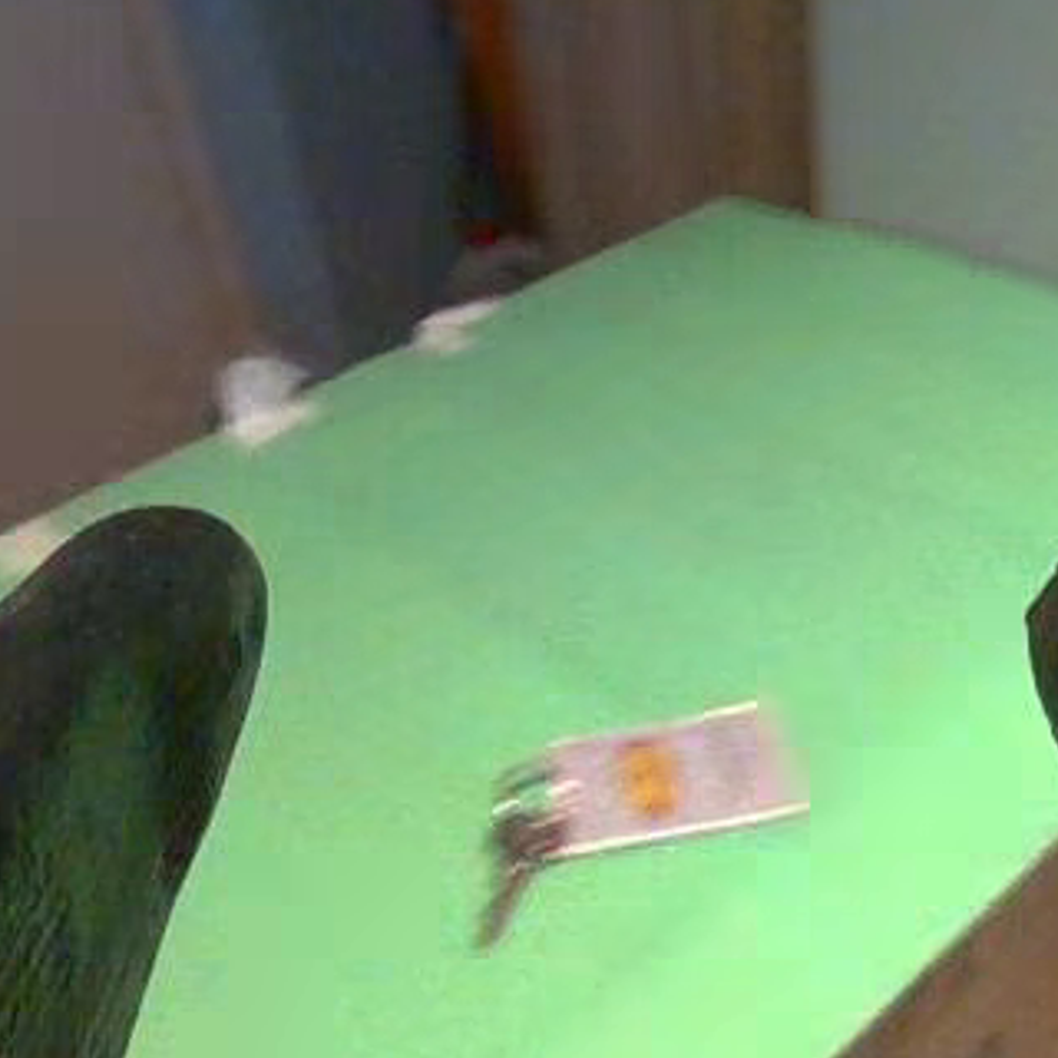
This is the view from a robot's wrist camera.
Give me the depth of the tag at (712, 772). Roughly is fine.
Roughly 47cm

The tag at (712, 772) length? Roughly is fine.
Roughly 8cm

